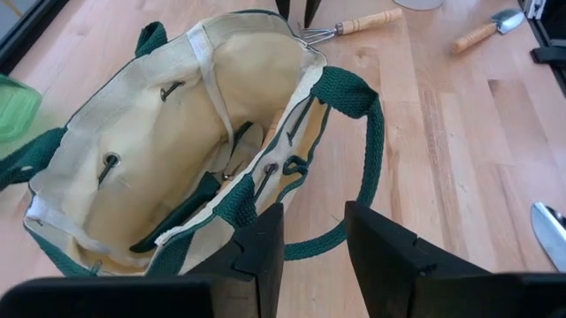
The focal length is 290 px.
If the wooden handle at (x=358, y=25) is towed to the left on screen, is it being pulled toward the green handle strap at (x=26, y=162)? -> Yes.
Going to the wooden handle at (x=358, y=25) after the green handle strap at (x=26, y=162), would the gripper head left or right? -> Right.
